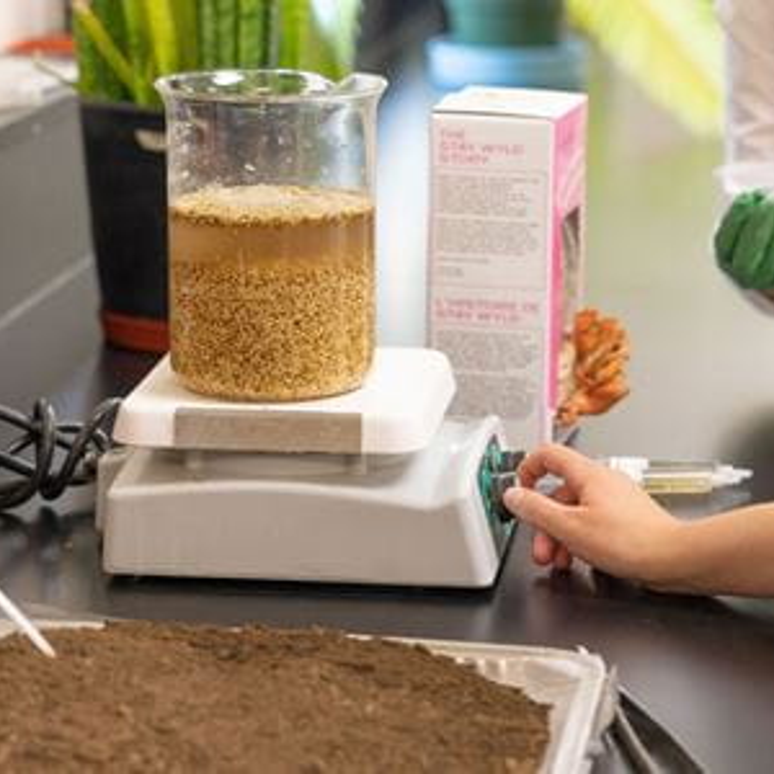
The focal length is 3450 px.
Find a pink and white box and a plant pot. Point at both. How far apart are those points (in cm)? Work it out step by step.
Pink and white box: pixel (506, 248), depth ~ 202.1 cm
Plant pot: pixel (127, 220), depth ~ 230.4 cm
Offset across the image ~ 24.5 cm
Depth offset = 230.4 - 202.1 = 28.3 cm
Total distance = sqrt(offset across the image**2 + depth offset**2) = sqrt(24.5**2 + 28.3**2) = 37.4 cm
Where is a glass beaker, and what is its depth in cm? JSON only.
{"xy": [272, 230], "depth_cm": 186.8}
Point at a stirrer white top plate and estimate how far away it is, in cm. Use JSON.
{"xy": [305, 421], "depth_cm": 184.6}
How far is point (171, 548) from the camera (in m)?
1.86
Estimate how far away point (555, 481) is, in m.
1.96
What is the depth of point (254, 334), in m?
1.86
